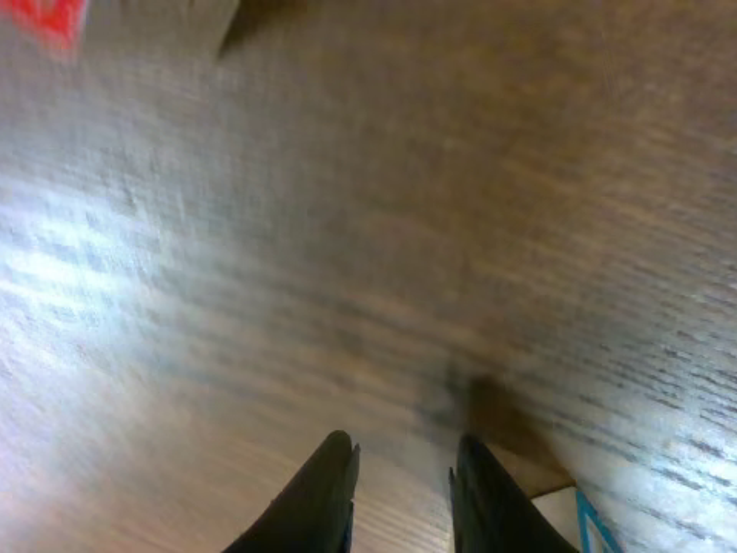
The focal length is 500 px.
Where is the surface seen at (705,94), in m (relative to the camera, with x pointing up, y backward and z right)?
(0.027, -0.069, 0.050)

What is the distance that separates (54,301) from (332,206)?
74 mm

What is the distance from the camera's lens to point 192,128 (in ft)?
0.308

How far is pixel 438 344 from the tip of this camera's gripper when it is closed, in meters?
0.023

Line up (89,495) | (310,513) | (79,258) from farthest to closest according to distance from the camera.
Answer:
(89,495), (79,258), (310,513)

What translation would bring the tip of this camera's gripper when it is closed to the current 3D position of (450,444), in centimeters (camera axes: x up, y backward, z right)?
(-0.1, -1.0, 1.1)

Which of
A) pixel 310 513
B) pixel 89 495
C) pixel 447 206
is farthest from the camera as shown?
pixel 89 495

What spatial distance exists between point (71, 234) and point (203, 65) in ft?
0.163

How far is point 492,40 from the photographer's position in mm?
75

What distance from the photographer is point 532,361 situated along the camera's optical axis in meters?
0.093

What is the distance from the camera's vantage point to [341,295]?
0.098 m

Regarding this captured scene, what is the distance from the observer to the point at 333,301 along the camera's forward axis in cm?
9.9

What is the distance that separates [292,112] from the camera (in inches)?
3.45

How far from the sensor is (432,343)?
97 mm

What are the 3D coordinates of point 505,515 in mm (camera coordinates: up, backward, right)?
(-30, -62, 17)

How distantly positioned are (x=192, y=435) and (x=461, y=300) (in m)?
0.076

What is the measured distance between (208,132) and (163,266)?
3.1 centimetres

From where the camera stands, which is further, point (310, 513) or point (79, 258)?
point (79, 258)

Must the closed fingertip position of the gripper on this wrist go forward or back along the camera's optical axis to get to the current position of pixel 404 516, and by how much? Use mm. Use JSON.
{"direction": "forward", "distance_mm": 21}

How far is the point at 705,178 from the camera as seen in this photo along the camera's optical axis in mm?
73

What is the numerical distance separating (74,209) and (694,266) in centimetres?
12.0

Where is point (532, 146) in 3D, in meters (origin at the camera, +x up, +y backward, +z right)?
(0.021, -0.079, 0.026)

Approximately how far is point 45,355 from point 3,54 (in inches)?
2.70

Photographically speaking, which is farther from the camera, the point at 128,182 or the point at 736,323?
the point at 128,182

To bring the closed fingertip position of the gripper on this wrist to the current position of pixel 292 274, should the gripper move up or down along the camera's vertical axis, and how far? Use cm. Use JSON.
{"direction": "up", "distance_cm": 3.5}

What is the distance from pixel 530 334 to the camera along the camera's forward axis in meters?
0.091

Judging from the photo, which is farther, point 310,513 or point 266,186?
point 266,186
